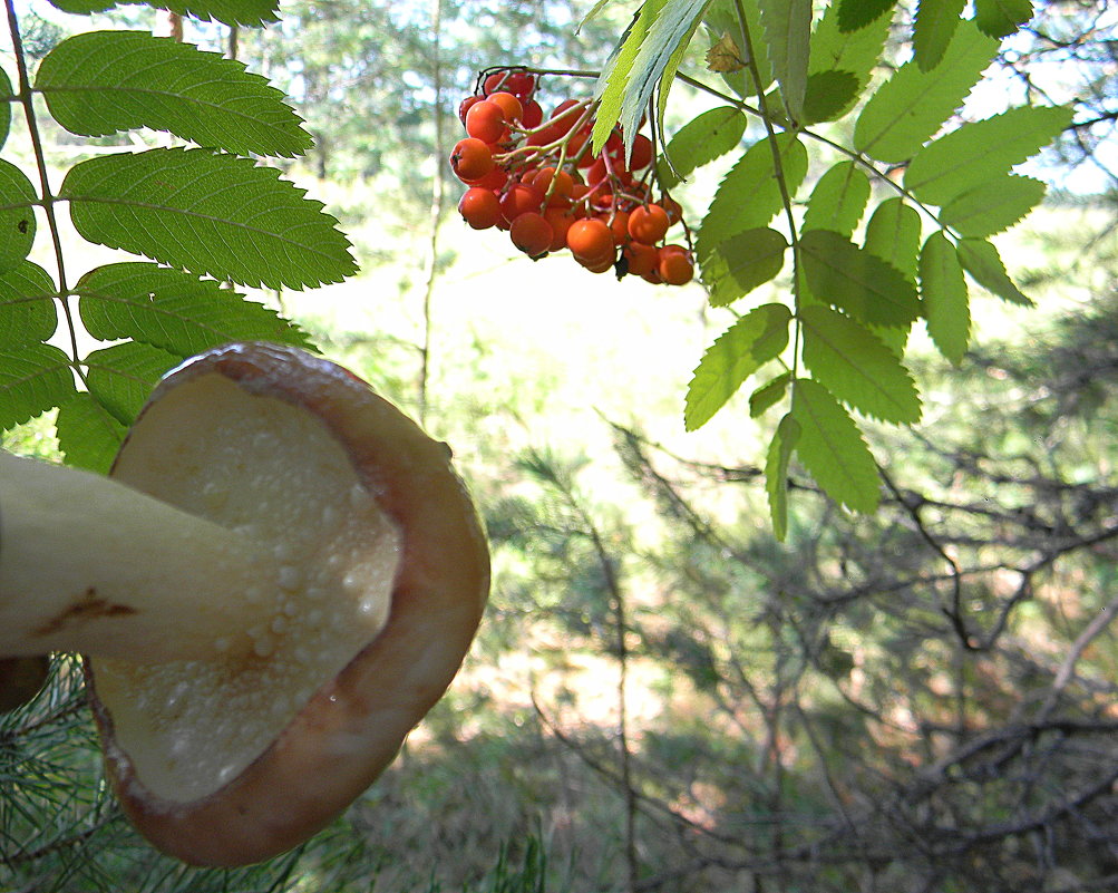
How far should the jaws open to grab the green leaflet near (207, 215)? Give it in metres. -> 0.020
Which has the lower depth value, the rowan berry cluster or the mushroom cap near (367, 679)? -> mushroom cap
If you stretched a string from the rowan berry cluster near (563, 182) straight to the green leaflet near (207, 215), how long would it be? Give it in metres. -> 0.100
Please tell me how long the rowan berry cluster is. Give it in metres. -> 0.067
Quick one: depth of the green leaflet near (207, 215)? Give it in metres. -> 0.209
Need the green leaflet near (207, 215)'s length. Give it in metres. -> 0.051
